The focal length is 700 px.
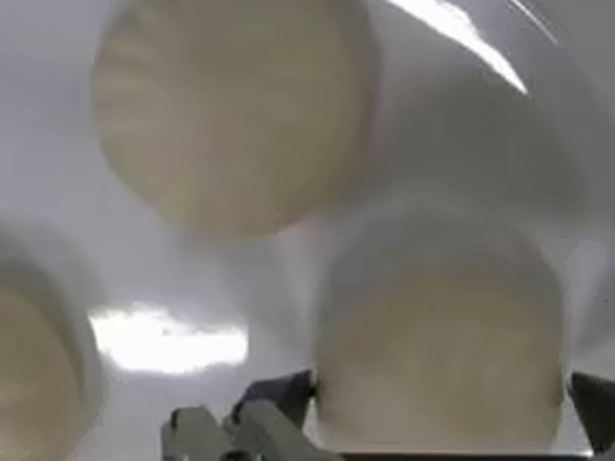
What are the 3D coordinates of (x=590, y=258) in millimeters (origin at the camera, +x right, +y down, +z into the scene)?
(100, 10, 236)

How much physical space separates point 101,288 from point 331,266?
0.075m

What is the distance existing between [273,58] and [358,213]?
59 mm

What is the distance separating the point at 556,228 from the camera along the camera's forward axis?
23.5cm

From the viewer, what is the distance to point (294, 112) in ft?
0.691

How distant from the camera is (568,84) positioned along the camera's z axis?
0.748 feet

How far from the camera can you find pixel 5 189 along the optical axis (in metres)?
0.239

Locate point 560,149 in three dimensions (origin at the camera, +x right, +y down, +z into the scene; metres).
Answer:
(0.087, -0.028, 0.232)

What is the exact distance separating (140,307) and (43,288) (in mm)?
30

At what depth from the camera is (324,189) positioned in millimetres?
220

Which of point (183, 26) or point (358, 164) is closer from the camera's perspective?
point (183, 26)

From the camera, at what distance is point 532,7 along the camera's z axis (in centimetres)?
22.7

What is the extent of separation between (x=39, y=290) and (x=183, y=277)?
0.147ft

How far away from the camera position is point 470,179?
235 millimetres

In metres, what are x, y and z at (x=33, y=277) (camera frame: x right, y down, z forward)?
(-0.087, 0.015, 0.241)

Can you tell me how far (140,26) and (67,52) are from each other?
0.111 feet

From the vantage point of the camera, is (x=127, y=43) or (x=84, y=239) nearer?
(x=127, y=43)

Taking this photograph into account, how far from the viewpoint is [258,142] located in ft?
0.688

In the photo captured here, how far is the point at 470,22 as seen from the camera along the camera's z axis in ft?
0.741

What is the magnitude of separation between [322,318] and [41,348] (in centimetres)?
8.8

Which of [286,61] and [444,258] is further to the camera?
[444,258]
